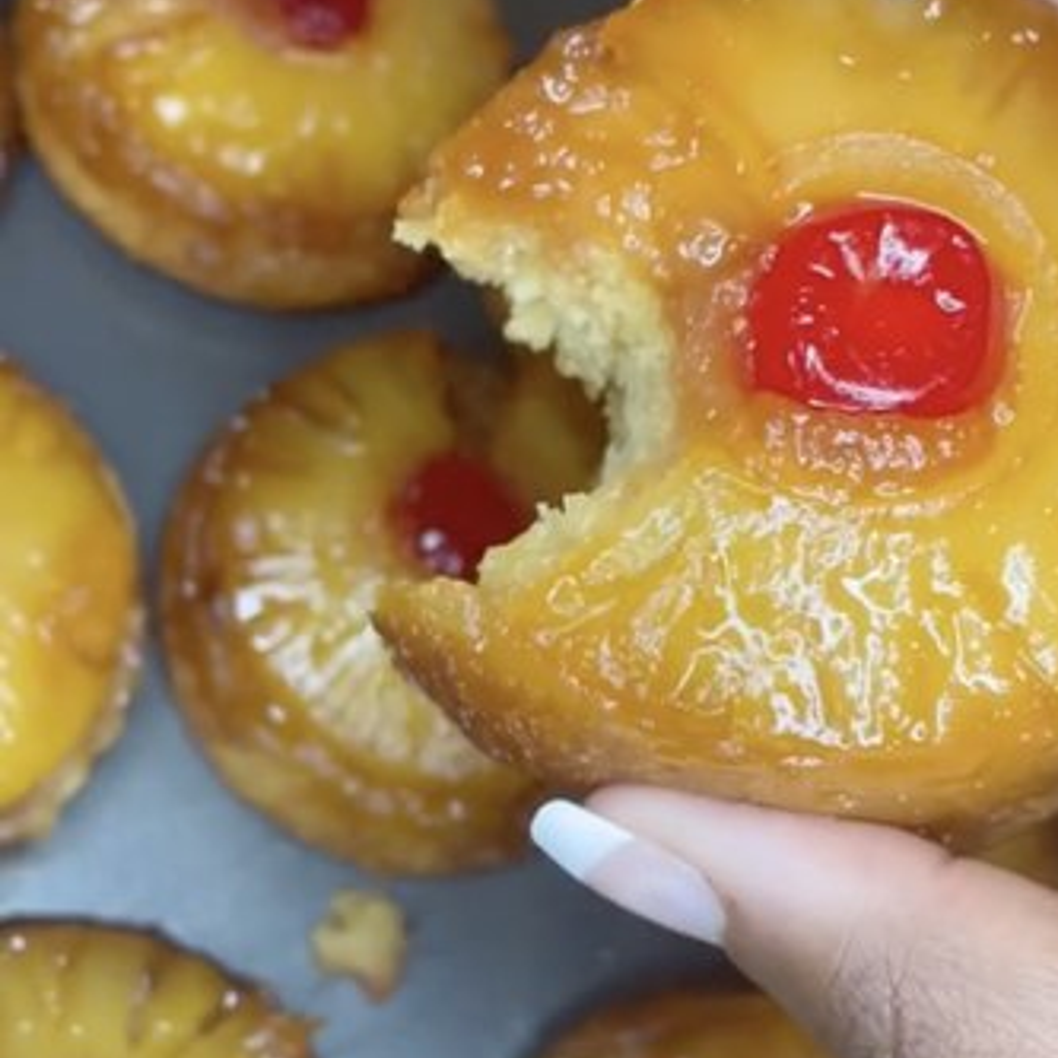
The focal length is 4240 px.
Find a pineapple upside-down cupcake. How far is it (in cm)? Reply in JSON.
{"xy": [322, 576], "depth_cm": 64.3}
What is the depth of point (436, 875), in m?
0.654
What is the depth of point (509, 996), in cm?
65.4
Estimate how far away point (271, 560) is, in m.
0.644
